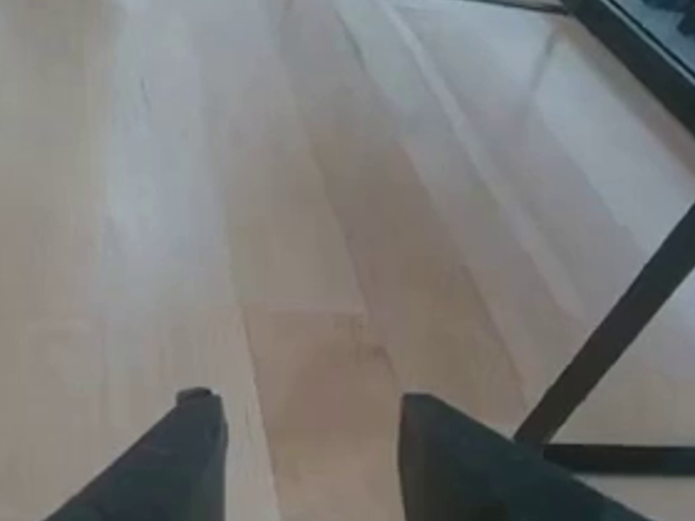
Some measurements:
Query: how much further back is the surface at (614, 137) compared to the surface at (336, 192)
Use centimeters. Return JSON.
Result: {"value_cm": 11.9}
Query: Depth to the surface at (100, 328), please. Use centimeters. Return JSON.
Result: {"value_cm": 25.0}
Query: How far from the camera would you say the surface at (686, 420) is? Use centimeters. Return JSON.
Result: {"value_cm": 29.9}
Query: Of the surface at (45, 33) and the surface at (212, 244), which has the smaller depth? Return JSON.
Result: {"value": "surface at (212, 244)"}
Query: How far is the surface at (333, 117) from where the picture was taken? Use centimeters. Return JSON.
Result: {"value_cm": 40.2}
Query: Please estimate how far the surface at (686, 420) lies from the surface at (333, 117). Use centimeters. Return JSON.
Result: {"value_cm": 20.7}
